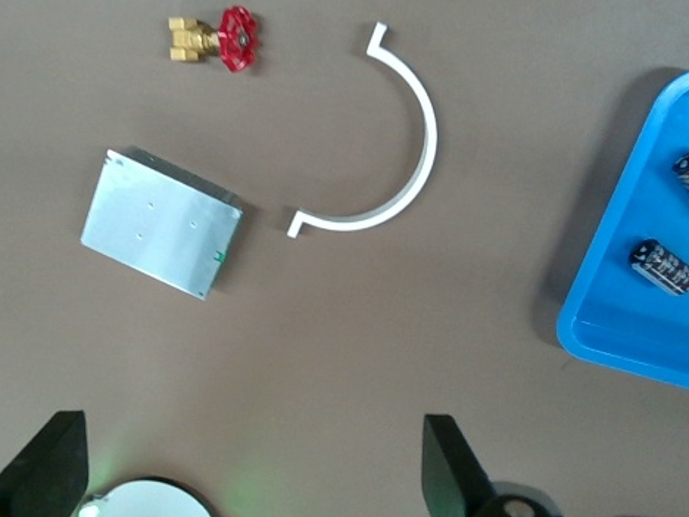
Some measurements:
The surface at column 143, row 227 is four centimetres above the tabletop.
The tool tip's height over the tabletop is thirty-eight centimetres.
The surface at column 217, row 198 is three centimetres above the tabletop.
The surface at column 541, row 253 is zero centimetres above the tabletop.
